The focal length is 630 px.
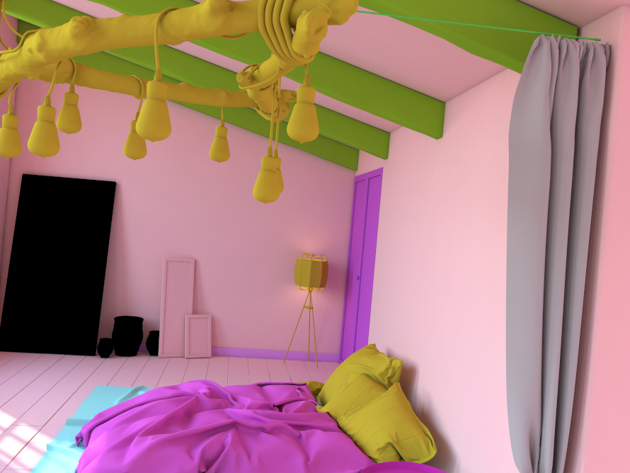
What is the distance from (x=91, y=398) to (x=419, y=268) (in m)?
3.42

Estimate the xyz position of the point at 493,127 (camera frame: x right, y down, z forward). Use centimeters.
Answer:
(114, -70, 398)

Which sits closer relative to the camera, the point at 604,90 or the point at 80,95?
the point at 604,90

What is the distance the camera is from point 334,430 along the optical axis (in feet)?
15.4

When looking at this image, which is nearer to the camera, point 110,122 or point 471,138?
point 471,138

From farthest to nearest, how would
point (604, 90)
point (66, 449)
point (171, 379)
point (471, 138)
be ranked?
1. point (171, 379)
2. point (66, 449)
3. point (471, 138)
4. point (604, 90)

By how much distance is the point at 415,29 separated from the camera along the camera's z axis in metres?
3.75

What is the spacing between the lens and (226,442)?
415 centimetres

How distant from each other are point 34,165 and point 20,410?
11.9 ft

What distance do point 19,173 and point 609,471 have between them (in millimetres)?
7627

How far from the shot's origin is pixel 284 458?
4.16m

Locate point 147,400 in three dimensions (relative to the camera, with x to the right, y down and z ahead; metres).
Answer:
(-1.33, 1.31, 5.04)

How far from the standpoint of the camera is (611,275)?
2.70m

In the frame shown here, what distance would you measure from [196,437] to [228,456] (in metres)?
0.27

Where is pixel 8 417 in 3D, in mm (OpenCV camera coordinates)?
(-2621, 1548, 5440)

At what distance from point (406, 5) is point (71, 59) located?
1.51 meters

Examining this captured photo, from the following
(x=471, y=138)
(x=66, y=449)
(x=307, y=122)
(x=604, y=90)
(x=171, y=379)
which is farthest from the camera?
(x=171, y=379)

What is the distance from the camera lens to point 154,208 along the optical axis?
834 centimetres

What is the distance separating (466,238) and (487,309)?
0.62m

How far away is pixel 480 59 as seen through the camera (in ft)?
12.6

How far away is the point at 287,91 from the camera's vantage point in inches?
124

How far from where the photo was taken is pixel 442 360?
4.57 metres

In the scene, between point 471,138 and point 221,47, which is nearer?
point 471,138
